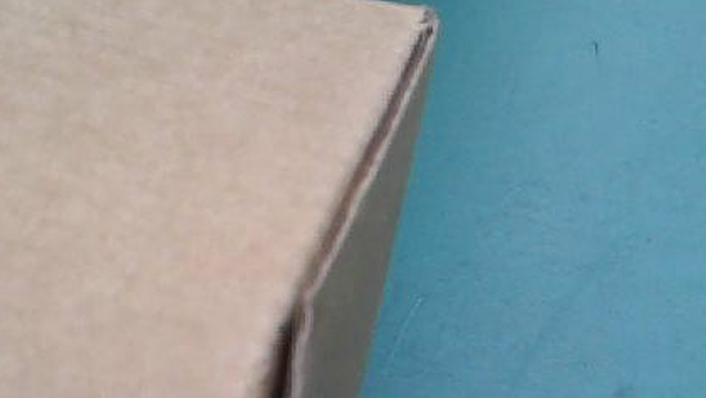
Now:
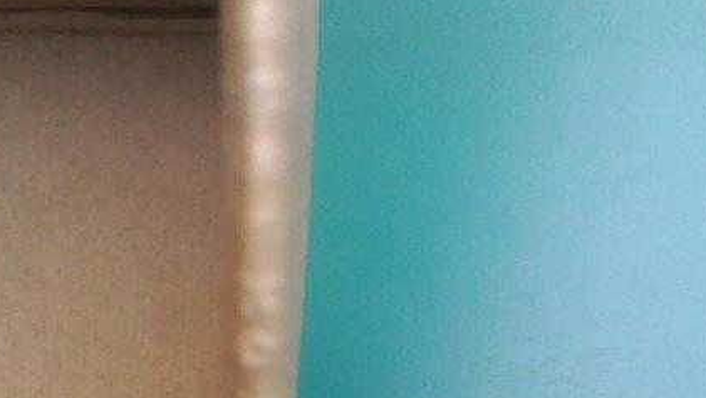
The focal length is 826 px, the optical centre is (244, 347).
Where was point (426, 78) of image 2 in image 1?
out of view
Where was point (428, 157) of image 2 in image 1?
out of view
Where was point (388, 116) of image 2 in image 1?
out of view
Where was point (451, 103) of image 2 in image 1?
out of view
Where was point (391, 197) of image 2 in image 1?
out of view
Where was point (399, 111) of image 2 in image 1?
out of view
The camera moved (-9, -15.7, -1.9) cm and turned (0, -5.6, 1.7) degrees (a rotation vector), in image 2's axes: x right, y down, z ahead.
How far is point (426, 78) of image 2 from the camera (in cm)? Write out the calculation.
Match in image 1: out of view, so can't triangulate
Depth ~ 42.7 cm
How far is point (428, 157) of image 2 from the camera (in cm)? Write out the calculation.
Match in image 1: out of view, so can't triangulate
Depth ~ 41.3 cm
